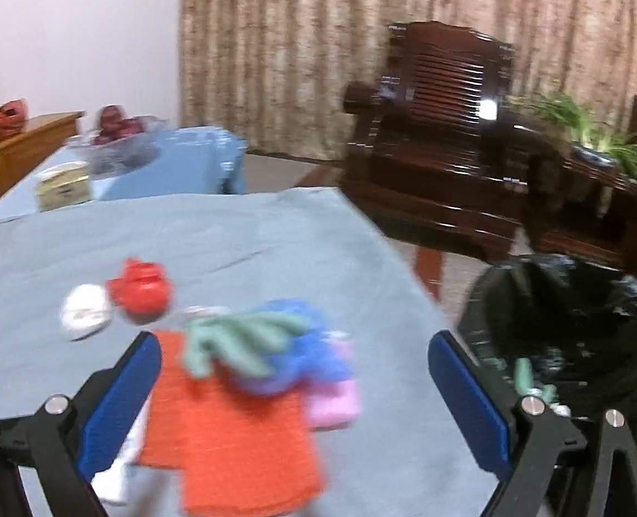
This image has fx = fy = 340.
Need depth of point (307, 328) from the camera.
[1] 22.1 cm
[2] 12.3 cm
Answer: 1
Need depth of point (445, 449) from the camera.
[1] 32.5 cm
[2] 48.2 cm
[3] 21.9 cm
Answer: 3
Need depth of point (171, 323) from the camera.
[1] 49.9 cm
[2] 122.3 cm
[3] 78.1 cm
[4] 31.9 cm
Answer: 4
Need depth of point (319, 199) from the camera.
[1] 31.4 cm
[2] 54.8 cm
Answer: 2
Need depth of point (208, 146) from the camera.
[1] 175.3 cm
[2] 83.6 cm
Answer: 2
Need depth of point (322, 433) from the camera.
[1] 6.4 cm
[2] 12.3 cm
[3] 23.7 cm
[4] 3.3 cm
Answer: 3
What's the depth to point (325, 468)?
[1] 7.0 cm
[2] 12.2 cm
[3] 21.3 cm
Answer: 3
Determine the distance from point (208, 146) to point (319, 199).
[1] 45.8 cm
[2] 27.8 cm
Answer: 1
